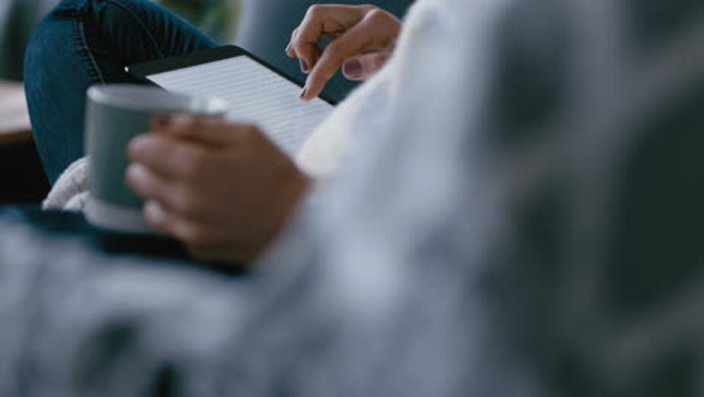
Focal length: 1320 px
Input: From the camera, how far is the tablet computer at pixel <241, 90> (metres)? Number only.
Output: 1.26
